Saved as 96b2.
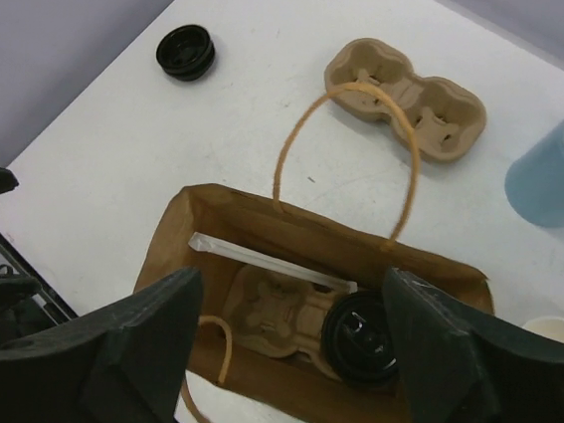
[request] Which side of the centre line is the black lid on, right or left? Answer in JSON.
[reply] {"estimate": "left"}
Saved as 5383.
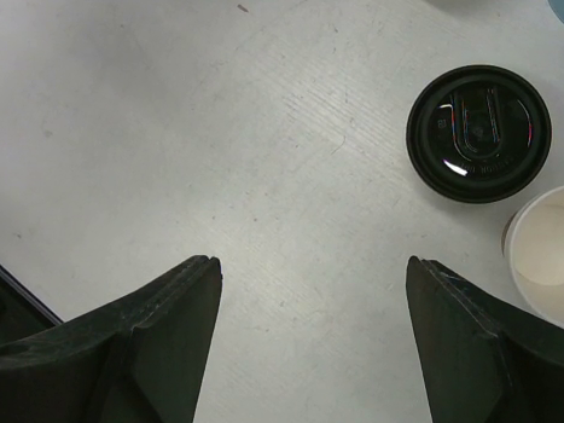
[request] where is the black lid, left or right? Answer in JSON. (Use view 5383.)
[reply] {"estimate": "right"}
